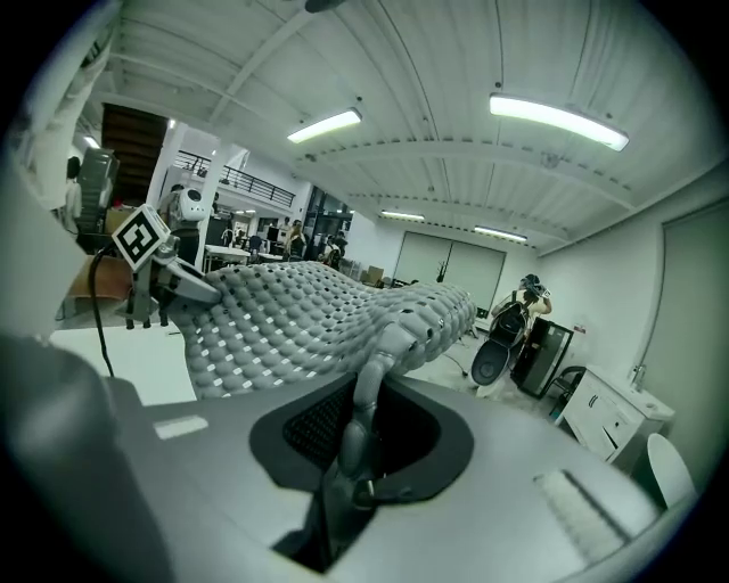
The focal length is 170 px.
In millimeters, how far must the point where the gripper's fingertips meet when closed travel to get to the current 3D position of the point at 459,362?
2880

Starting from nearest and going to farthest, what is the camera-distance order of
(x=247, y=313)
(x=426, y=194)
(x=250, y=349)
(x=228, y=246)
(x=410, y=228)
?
(x=250, y=349)
(x=247, y=313)
(x=228, y=246)
(x=426, y=194)
(x=410, y=228)

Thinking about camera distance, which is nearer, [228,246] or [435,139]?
[435,139]

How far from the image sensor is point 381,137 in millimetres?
1903

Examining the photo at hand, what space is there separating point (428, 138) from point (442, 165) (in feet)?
2.005

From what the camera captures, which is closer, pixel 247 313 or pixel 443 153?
pixel 247 313

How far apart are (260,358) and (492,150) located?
249.6cm

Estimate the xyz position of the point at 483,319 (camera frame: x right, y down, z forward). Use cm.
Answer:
(339.9, 100.4, 455.1)

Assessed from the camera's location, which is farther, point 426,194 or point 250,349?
point 426,194

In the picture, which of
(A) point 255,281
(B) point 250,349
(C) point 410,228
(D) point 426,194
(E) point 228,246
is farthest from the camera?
(C) point 410,228

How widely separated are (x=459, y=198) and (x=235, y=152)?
881.1 centimetres

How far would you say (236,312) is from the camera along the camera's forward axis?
234 millimetres

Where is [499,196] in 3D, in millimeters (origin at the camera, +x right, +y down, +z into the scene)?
(2245, -1564, 2355)

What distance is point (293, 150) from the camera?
251.8cm

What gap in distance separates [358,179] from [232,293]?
391.2 cm

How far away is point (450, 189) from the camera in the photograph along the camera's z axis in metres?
2.794

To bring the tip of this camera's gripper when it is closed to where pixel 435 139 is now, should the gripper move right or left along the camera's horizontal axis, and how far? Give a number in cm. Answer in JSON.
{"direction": "right", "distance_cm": 81.6}

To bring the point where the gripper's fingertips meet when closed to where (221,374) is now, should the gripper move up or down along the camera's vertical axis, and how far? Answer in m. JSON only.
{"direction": "down", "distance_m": 0.058}

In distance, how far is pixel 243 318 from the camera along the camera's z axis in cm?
23.5

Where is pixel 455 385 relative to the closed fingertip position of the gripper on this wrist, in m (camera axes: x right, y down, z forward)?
(1.009, 1.127, 1.632)

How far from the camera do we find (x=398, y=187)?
336.4 cm

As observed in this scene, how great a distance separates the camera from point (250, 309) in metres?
0.248

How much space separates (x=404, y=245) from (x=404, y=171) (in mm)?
2453

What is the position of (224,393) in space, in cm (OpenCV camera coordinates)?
(-17.2, 12.7, 14.5)

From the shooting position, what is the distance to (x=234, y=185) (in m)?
5.466

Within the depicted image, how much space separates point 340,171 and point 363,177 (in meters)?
0.517

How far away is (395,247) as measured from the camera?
4946 mm
